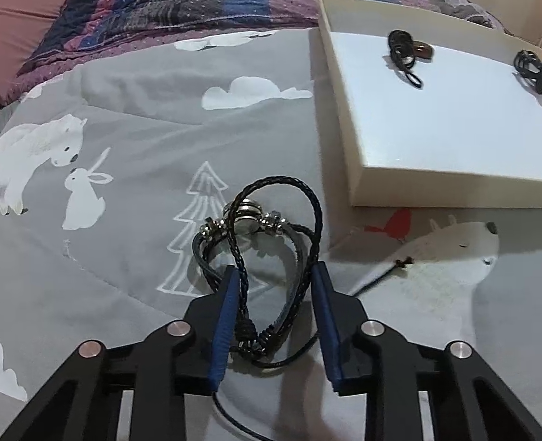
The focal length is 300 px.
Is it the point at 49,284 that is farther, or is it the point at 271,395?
the point at 49,284

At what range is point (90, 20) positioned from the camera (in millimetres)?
913

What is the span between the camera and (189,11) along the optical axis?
31.83 inches

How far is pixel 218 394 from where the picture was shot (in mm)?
113

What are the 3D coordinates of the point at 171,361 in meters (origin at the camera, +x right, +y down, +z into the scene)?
(-0.025, 0.035, 0.065)

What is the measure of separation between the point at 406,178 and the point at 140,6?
51.86 inches

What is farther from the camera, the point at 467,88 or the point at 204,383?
the point at 467,88

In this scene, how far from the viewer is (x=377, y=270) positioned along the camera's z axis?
13.8 cm

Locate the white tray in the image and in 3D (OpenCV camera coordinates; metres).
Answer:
[467, 182], at (0.101, -0.018, 0.129)

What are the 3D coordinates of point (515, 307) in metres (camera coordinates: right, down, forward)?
(0.137, 0.052, 0.120)

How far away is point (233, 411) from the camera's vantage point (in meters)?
0.11

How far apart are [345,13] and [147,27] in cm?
88.7

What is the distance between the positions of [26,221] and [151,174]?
106 millimetres

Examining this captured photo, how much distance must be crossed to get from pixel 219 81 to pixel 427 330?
0.22m

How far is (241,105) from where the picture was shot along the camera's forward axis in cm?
19.8

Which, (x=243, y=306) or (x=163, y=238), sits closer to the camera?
(x=243, y=306)

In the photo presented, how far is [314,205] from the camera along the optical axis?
14.8 cm

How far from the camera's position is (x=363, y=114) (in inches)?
7.51

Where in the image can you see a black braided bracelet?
(248, 216)
